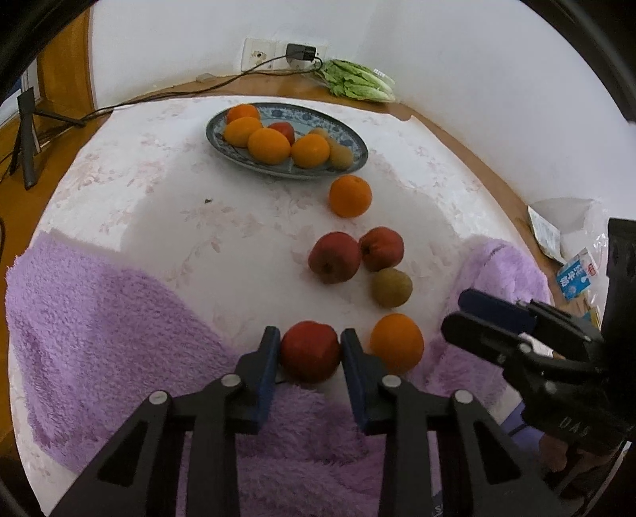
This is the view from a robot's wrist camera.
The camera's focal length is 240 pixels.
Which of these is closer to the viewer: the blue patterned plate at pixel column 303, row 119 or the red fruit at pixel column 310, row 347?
The red fruit.

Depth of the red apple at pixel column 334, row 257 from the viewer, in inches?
5.5 in.

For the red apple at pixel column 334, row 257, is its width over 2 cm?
Yes.

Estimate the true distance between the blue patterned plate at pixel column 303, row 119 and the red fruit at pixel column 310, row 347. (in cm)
29.1 cm.

